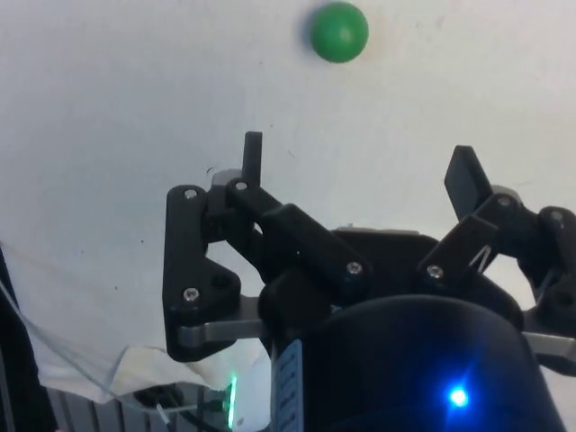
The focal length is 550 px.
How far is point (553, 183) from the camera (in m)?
0.527
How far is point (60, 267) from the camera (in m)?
0.624
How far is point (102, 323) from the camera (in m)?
0.688
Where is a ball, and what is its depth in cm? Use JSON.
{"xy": [338, 31], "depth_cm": 39.8}
